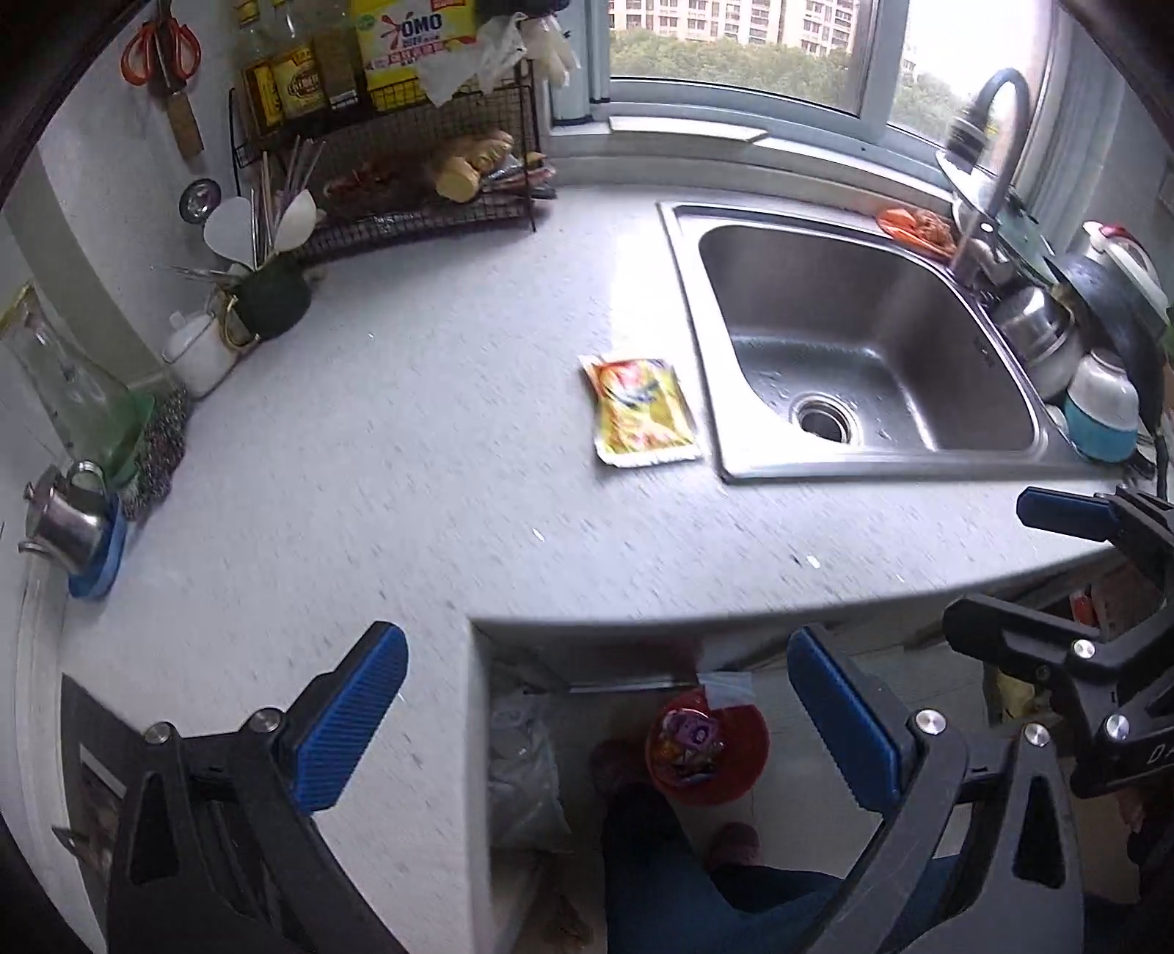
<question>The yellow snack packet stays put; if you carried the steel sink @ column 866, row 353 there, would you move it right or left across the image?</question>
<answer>left</answer>
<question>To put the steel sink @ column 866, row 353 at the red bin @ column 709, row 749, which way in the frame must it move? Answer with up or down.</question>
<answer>down</answer>
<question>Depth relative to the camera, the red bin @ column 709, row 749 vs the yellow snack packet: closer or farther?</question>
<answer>farther</answer>
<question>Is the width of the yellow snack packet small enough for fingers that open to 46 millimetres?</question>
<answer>No.</answer>
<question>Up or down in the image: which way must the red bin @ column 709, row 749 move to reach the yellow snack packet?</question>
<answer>up</answer>
